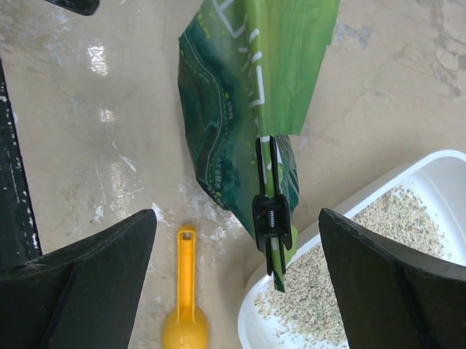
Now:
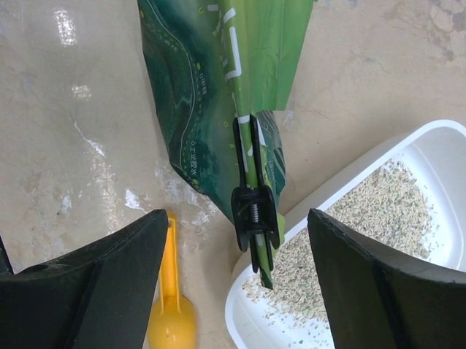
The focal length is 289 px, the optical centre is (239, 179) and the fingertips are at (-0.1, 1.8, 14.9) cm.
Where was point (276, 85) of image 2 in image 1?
[292, 113]
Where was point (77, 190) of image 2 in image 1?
[109, 201]
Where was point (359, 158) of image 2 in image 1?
[369, 184]
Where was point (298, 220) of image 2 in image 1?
[310, 237]
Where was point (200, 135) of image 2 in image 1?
[225, 153]
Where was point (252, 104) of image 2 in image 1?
[271, 127]
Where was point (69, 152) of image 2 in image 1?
[105, 166]
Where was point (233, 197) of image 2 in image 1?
[254, 203]
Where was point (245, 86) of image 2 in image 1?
[267, 112]
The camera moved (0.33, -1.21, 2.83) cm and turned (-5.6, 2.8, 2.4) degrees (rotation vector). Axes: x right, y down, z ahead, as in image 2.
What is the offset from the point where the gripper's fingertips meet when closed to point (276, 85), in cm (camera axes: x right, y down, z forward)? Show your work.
Same point in image 1: (292, 113)
Lens distortion: small
Without the rotation = (292, 113) rotated by (5.6, -2.8, -2.4) degrees = (275, 81)
Shift in y = 81 − 85 = -4 px, too small to triangulate
Estimated depth ≈ 20.3 cm
Right of the camera = (x − centre x) × depth ÷ focal length = (276 − 239) × 20.3 ÷ 289 = 2.6 cm
Down from the camera = (y − centre y) × depth ÷ focal length = (85 − 179) × 20.3 ÷ 289 = -6.6 cm
From the fingertips = (right, down, depth) − fingertips = (2.6, -6.6, 20.3) − (-0.1, 1.8, 14.9) = (2.7, -8.4, 5.4) cm
Would the fingertips close on that exact spot? no
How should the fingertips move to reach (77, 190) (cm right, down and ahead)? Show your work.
Same point in image 1: (109, 201)
Lens distortion: small
Without the rotation = (109, 201) rotated by (5.6, -2.8, -2.4) degrees = (93, 179)
Shift in x = 93 − 77 = 16 px
Pixels from centre = 93 − 239 = -146 px
Depth = (focal length × move right − pixels from centre × move ahead) ÷ shift = (289 × 0.33 − (-146) × 2.83) ÷ 16 = (95.37 − (-413.18)) ÷ 16 = 508.55 ÷ 16 = 31.8 cm
Right of the camera ≈ -18.1 cm
Down from the camera ≈ 1.2 cm
From the fingertips = (right, down, depth) − fingertips = (-18.1, 1.2, 31.8) − (-0.1, 1.8, 14.9) = (-18.0, -0.6, 16.9) cm
Would the fingertips close on that exact spot? no
